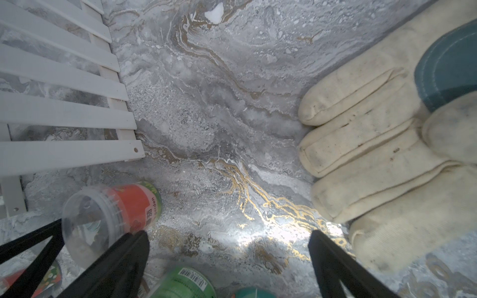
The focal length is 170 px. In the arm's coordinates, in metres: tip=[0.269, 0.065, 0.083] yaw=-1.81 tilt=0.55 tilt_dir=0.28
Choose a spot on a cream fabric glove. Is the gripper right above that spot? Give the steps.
Cream fabric glove: at (401, 165)
Going straight down, the gripper lands at: (254, 200)
Offset right in the picture ≈ 0.111 m
Offset up in the picture ≈ 0.038 m
Picture right, in the arm's axes = (cos(yaw), sin(yaw)) = (cos(-1.81), sin(-1.81)) = (-0.237, -0.972)
Picture up, in the arm's axes = (-sin(yaw), cos(yaw)) = (0.972, -0.237)
Move = offset right × picture right + offset up × picture up = 0.111 × (-0.237, -0.972) + 0.038 × (0.972, -0.237) = (0.011, -0.117) m
New position = tip + move = (0.269, 0.065) + (0.011, -0.117) = (0.280, -0.052) m
Distance to move = √(0.011² + (-0.117)²) = 0.118 m
Lined up (within 0.02 m)? 0.118 ≥ 0.02, so no
